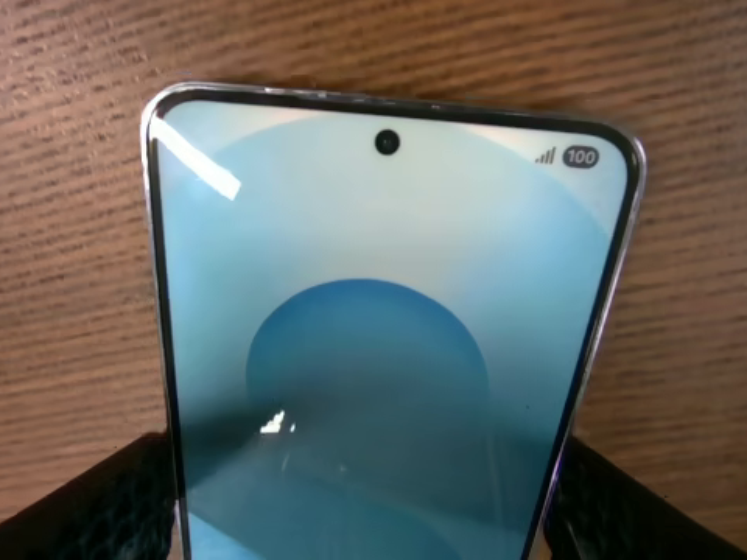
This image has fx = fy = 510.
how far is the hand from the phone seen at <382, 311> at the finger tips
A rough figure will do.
Around 33 mm.
